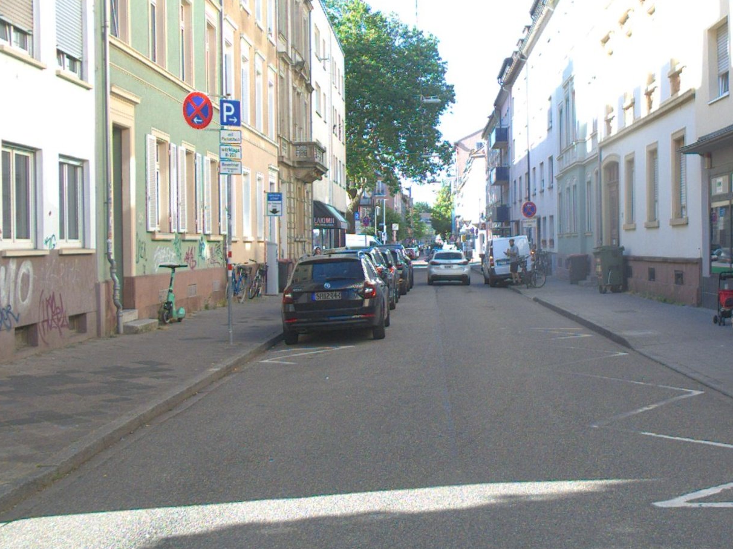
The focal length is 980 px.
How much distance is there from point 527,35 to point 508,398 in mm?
50454

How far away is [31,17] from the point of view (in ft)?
48.3

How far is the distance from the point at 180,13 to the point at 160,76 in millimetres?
2436

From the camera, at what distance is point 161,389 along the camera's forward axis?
37.4 ft

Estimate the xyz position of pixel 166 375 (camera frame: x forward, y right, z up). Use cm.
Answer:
(1258, -249, -120)

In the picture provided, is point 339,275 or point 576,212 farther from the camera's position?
point 576,212

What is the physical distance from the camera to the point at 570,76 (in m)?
38.6

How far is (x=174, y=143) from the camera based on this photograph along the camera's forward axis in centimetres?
2210

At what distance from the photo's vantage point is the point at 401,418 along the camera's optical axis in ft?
29.7

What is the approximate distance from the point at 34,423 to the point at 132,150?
34.9ft

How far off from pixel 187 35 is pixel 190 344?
33.0 feet

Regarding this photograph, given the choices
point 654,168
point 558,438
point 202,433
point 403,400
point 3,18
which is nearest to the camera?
point 558,438

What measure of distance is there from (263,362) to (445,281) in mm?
26323

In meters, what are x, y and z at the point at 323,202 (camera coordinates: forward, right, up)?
(51.37, -2.23, 3.63)

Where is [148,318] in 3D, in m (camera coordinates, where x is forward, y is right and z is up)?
(20.02, -4.33, -0.83)

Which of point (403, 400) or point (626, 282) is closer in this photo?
point (403, 400)

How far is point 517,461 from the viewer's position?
715 cm

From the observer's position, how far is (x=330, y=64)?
2236 inches

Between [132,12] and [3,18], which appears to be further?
[132,12]

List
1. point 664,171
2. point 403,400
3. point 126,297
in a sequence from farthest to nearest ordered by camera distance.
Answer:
point 664,171
point 126,297
point 403,400

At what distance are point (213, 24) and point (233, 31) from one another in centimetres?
244

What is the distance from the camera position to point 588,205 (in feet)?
119

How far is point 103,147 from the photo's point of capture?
1752 cm
